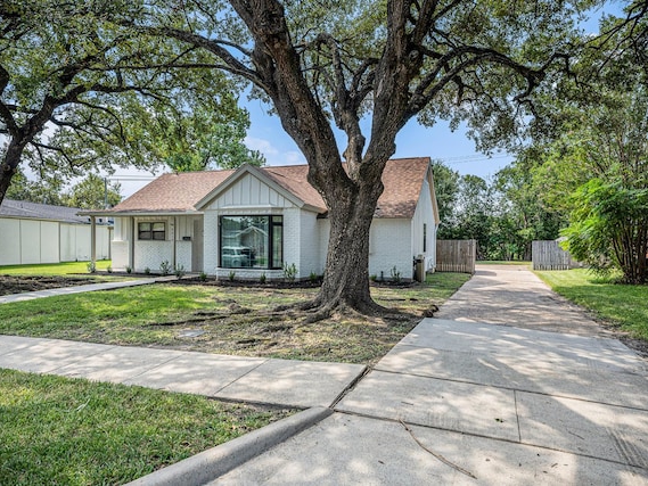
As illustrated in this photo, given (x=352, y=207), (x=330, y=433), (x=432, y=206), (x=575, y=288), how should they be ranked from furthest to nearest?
(x=432, y=206)
(x=575, y=288)
(x=352, y=207)
(x=330, y=433)

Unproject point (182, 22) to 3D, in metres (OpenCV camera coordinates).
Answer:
(-3.51, -5.48, 9.81)

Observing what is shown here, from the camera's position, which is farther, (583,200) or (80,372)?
(583,200)

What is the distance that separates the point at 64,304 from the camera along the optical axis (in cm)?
890

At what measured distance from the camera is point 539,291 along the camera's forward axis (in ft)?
39.2

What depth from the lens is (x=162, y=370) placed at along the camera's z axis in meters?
4.40

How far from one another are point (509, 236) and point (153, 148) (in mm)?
27723

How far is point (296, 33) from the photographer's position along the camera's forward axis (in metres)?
11.1

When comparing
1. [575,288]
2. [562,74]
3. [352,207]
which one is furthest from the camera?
[575,288]

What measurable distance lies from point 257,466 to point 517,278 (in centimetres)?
1628

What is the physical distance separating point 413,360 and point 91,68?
959 centimetres

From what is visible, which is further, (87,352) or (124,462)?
(87,352)

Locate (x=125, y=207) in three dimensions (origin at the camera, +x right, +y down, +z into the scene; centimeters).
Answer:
(-863, -153, 1720)

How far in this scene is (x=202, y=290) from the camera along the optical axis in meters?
11.8

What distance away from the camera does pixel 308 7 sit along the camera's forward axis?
10492 mm

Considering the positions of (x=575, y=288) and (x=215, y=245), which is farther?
(x=215, y=245)

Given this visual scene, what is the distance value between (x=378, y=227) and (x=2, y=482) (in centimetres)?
1319

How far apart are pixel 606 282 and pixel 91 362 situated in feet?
52.0

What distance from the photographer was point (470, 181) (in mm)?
35118

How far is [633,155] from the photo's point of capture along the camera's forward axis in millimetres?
16242

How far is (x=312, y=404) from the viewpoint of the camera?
11.2 ft

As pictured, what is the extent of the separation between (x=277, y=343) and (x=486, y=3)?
9221mm

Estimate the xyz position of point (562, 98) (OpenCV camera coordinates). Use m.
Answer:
(6.13, -3.73, 10.21)
